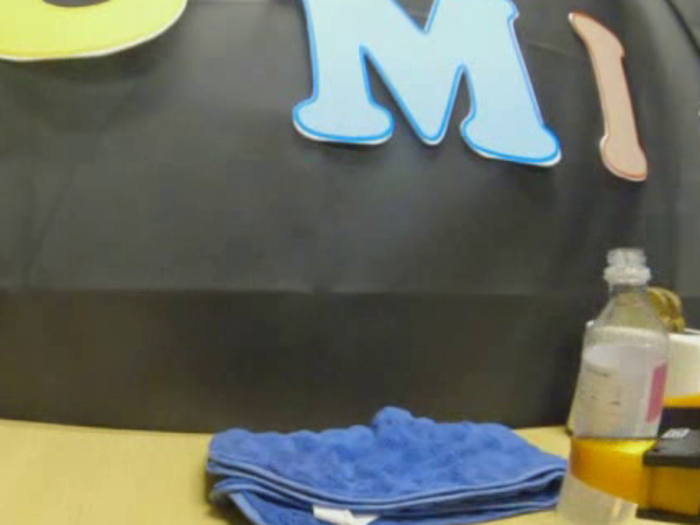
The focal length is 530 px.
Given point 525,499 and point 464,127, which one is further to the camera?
point 464,127

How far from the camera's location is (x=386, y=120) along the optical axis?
646 mm

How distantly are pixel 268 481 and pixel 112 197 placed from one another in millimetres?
364

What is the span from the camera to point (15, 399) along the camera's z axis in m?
0.482

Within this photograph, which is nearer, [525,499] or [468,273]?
[525,499]

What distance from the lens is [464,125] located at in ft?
2.210

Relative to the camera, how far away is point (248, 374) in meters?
0.575

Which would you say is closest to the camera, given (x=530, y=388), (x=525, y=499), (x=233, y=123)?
(x=525, y=499)

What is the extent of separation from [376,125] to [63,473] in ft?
1.842

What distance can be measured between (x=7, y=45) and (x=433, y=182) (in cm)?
54.5

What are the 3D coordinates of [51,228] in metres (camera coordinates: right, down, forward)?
(-0.310, -0.046, 0.488)

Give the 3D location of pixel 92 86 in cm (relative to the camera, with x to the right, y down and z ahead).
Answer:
(-26.6, -23.5, 51.3)

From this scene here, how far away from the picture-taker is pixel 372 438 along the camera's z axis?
1.692 ft

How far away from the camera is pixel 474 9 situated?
70.9 cm

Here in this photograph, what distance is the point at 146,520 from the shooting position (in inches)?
13.15

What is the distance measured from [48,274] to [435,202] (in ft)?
1.548

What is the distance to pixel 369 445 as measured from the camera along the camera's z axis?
501 millimetres

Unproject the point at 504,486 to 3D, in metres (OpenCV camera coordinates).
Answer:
(0.157, 0.204, 0.418)

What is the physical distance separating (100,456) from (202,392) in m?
0.147

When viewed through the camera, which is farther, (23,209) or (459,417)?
(459,417)

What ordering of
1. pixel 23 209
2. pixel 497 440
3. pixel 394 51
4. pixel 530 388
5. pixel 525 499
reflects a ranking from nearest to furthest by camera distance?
pixel 525 499 → pixel 23 209 → pixel 497 440 → pixel 394 51 → pixel 530 388

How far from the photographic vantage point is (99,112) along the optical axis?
1.687 feet

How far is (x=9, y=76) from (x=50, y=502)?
0.519 m
